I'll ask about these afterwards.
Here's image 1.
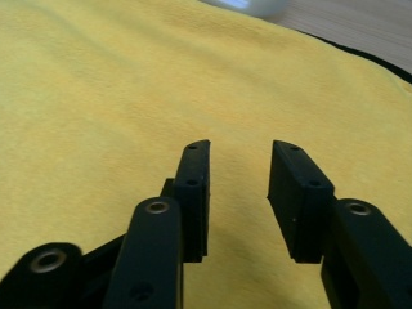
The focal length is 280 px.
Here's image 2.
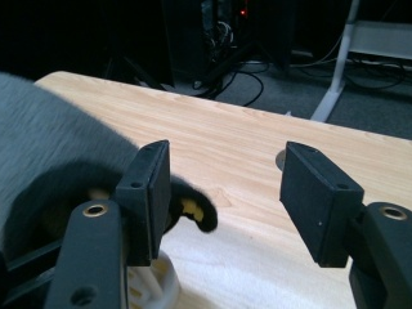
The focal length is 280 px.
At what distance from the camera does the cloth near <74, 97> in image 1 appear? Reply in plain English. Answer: Somewhere near 17.6cm.
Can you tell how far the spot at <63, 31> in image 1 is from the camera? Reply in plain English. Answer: That's 21.0cm.
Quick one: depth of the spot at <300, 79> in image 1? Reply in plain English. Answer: About 19.5cm.
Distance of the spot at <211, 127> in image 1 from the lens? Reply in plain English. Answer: The camera is 16.8cm from the spot at <211, 127> in image 1.
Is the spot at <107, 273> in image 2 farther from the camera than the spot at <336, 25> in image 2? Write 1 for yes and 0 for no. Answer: 0
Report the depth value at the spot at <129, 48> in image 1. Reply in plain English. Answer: The spot at <129, 48> in image 1 sits about 20.3cm away.
